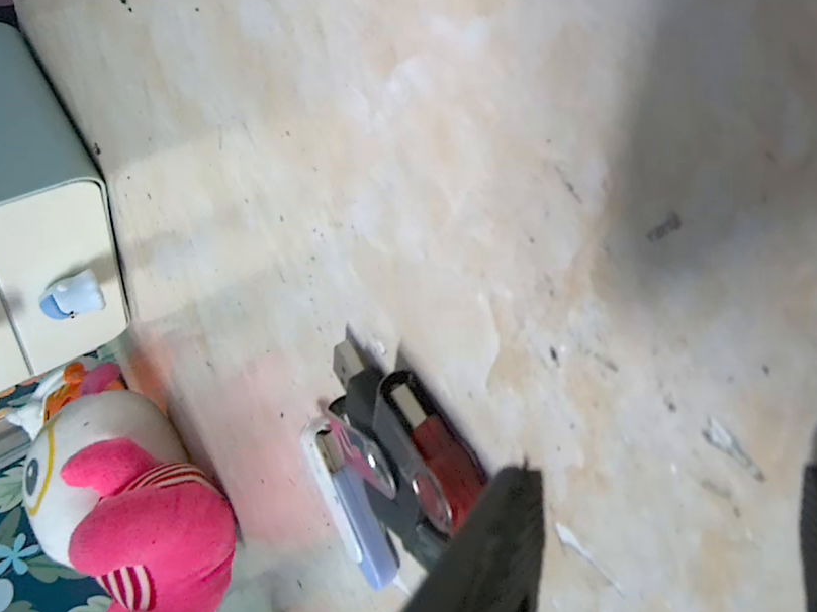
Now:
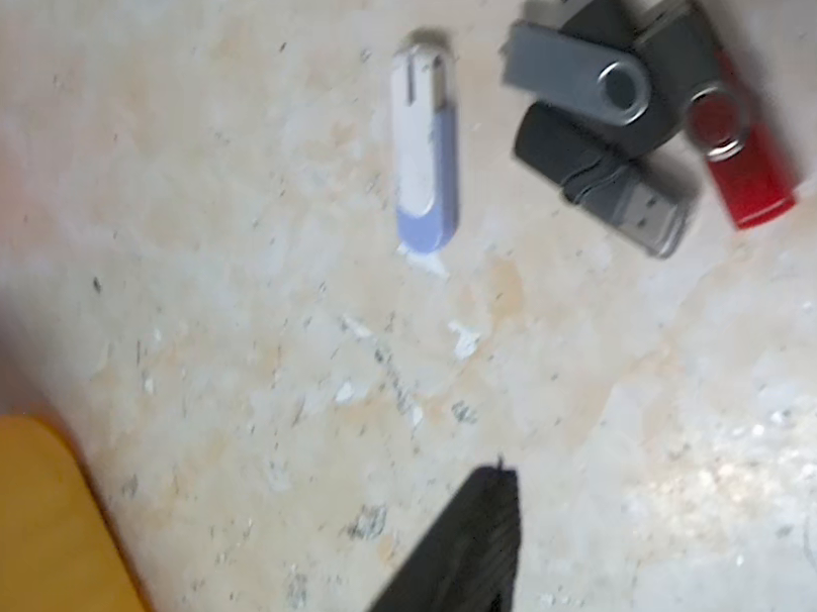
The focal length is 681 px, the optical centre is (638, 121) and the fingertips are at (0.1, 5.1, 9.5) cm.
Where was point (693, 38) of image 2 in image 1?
[396, 423]
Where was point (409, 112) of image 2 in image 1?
[323, 480]
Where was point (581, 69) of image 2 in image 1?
[359, 452]
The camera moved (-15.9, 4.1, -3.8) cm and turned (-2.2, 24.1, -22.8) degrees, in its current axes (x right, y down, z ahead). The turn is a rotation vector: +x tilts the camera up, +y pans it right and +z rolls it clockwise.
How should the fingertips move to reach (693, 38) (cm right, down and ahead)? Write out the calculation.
In image 1: (396, 423)
Lens distortion: small
Without the rotation = (396, 423) rotated by (2.2, -24.1, 22.8) degrees = (-141, 267)
Parallax in x = -141 − 693 = -834 px
Pixels from centre = -141 − 638 = -779 px
Depth = (focal length × move right − pixels from centre × move ahead) / parallax = (681 × (-15.9) − (-779) × (-3.8)) / (-834) = (-10827.9 − 2960.2) / (-834) = -13788.1 / (-834) = 16.5 cm
Right of the camera = (x − centre x) × depth / focal length = (693 − 638) × 16.5 / 681 = 1.3 cm
Down from the camera = (y − centre y) × depth / focal length = (38 − 121) × 16.5 / 681 = -2.0 cm
Offset = (right, down, depth) − fingertips = (1.3, -2.0, 16.5) − (0.1, 5.1, 9.5) = (1.2, -7.1, 7.0) cm
Would closing now pinch that exact spot? no
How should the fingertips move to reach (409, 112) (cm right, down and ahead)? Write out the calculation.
In image 1: (323, 480)
Lens distortion: small
Without the rotation = (323, 480) rotated by (2.2, -24.1, 22.8) degrees = (-312, 313)
Parallax in x = -312 − 409 = -721 px
Pixels from centre = -312 − 638 = -950 px
Depth = (focal length × move right − pixels from centre × move ahead) / parallax = (681 × (-15.9) − (-950) × (-3.8)) / (-721) = (-10827.9 − 3610) / (-721) = -14437.9 / (-721) = 20.0 cm
Right of the camera = (x − centre x) × depth / focal length = (409 − 638) × 20.0 / 681 = -6.7 cm
Down from the camera = (y − centre y) × depth / focal length = (112 − 121) × 20.0 / 681 = -0.3 cm
Offset = (right, down, depth) − fingertips = (-6.7, -0.3, 20.0) − (0.1, 5.1, 9.5) = (-6.8, -5.4, 10.5) cm
Would closing now pinch that exact spot? no
